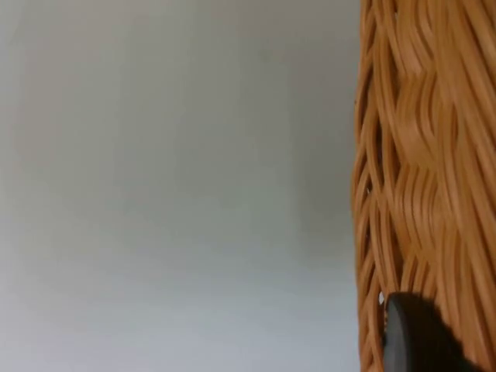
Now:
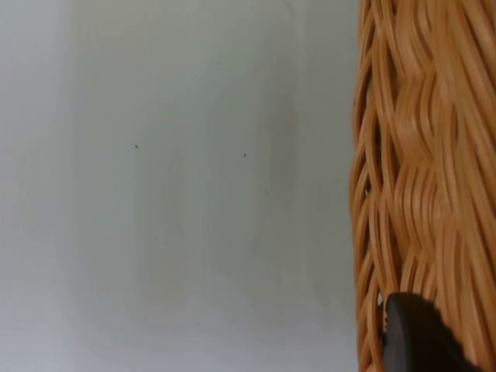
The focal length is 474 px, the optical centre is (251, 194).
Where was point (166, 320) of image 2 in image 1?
[177, 303]
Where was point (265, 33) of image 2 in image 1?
[273, 18]
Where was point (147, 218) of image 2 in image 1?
[159, 211]
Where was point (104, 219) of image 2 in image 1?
[118, 213]
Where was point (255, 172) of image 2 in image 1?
[261, 161]
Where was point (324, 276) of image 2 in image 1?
[326, 257]
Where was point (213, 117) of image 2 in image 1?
[221, 108]
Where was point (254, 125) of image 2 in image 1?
[261, 115]
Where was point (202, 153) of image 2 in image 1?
[210, 145]
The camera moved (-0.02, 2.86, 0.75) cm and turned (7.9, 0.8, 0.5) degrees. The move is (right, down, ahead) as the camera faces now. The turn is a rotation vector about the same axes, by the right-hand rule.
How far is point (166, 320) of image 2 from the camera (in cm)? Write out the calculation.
Match in image 1: (177, 303)
Lens distortion: small
With the camera's turn undone = (177, 303) rotated by (-7.9, -0.8, -0.5) degrees = (168, 376)
Parallax in y = 376 - 320 = 56 px
Pixels from centre = 376 - 194 = 182 px
Depth = (focal length * move down - pixels from centre * move ahead) / parallax = (474 * 2.86 - 182 * 0.75) / 56 = (1355.64 - 136.5) / 56 = 1219.14 / 56 = 21.8 cm
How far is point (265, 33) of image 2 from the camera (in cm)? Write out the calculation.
Match in image 1: (273, 18)
Lens distortion: small
With the camera's turn undone = (273, 18) rotated by (-7.9, -0.8, -0.5) degrees = (264, 89)
Parallax in y = 89 - 33 = 56 px
Pixels from centre = 89 - 194 = -105 px
Depth = (focal length * move down - pixels from centre * move ahead) / parallax = (474 * 2.86 - (-105) * 0.75) / 56 = (1355.64 - (-78.75)) / 56 = 1434.39 / 56 = 25.6 cm
